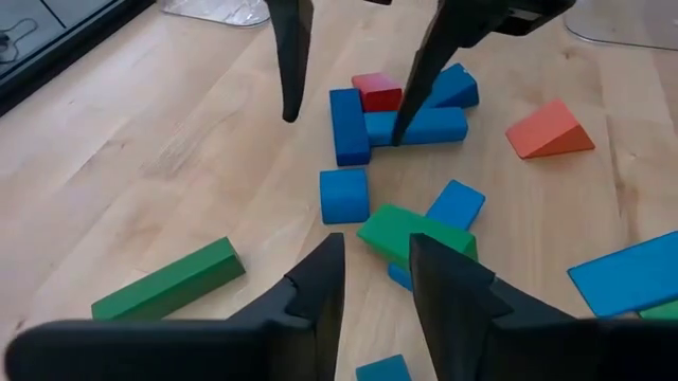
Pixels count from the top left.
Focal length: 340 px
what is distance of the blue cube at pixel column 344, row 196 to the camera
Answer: 21.7 centimeters
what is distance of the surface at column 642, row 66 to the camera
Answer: 31.0 centimeters
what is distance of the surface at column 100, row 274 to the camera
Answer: 20.8 centimeters
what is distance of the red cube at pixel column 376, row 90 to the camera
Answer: 26.4 centimeters
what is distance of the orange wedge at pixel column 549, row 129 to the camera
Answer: 24.2 centimeters
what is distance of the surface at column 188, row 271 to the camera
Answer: 18.2 centimeters
